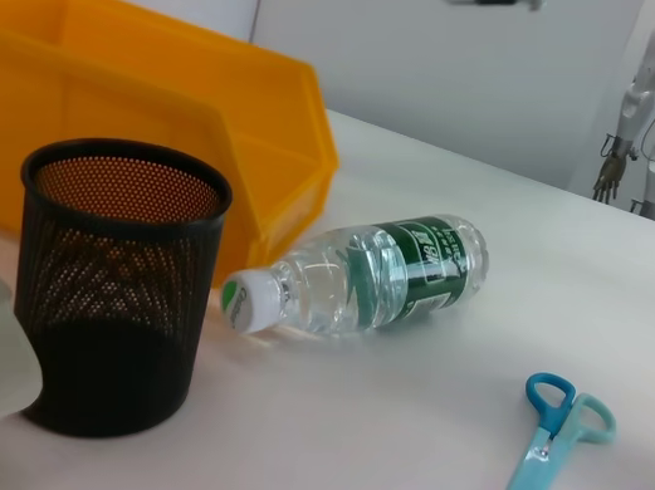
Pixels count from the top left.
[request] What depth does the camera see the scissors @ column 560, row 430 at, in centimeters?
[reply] 40.7 centimeters
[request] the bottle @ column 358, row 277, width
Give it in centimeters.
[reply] 5.7 centimeters
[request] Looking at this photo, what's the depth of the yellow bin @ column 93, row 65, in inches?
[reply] 15.4 inches
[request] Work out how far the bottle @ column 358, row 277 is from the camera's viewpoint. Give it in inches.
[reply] 16.5 inches
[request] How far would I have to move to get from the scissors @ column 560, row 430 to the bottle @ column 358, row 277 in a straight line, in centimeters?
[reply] 13.4 centimeters
